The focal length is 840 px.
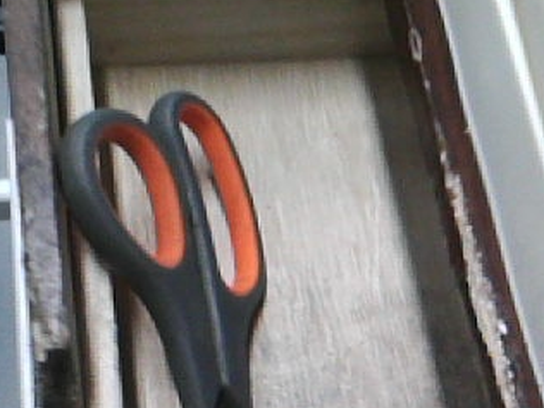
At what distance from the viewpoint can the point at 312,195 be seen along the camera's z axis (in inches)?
11.74

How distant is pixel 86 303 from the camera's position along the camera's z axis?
0.231 m

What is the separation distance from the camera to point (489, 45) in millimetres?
196

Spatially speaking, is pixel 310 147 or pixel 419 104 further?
pixel 310 147

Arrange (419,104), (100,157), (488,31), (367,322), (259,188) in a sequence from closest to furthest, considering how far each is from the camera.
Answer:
(488,31) < (419,104) < (100,157) < (367,322) < (259,188)

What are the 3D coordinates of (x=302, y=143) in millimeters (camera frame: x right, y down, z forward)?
(11, -22, 308)

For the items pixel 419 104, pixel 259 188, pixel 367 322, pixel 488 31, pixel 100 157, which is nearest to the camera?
pixel 488 31

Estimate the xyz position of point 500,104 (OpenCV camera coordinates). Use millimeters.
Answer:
(52, -23, 193)

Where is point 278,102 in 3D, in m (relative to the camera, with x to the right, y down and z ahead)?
(0.002, -0.037, 0.314)

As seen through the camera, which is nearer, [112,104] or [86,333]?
[86,333]

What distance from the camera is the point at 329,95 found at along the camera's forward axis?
1.046 ft

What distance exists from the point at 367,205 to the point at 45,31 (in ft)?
0.400

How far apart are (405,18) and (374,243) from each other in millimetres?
87

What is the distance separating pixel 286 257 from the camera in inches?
11.22

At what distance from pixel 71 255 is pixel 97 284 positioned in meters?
0.011

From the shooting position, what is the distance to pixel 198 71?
314mm

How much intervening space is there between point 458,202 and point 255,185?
0.351 feet

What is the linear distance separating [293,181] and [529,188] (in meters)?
0.126

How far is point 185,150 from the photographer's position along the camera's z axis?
0.258m

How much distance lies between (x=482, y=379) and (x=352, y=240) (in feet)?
0.326

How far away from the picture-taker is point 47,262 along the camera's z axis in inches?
8.08

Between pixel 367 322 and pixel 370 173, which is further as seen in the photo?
pixel 370 173

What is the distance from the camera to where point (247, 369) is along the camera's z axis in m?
0.243
